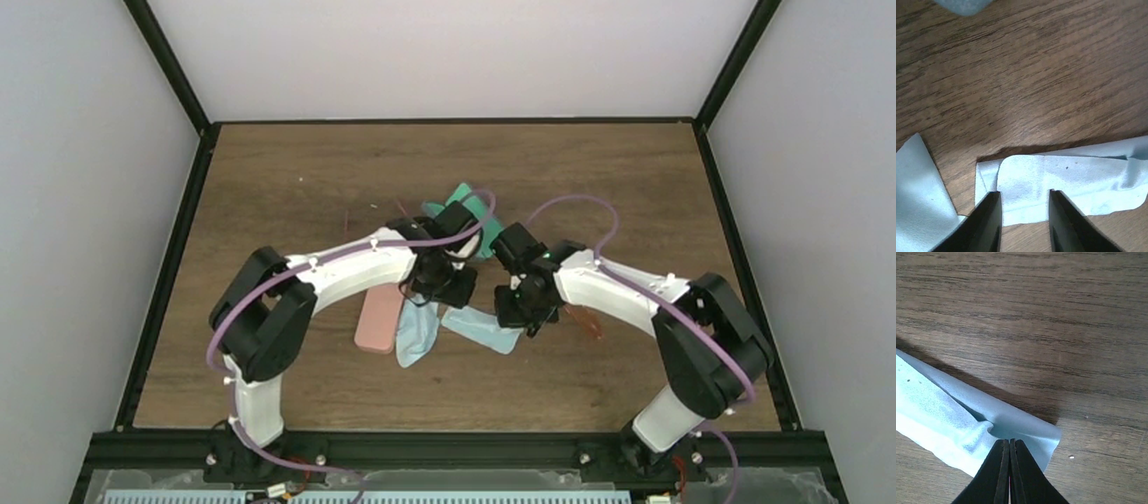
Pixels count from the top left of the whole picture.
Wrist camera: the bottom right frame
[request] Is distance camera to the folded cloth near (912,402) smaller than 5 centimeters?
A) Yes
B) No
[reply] B
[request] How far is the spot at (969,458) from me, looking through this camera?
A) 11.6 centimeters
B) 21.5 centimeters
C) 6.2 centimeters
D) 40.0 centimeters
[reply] A
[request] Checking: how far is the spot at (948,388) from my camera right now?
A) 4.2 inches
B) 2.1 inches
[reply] A
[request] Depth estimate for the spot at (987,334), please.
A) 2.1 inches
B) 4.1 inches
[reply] B
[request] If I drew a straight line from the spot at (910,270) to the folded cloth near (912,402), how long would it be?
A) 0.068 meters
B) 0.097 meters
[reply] A
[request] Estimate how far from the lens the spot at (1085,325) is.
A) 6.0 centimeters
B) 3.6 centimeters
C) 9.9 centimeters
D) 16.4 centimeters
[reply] C
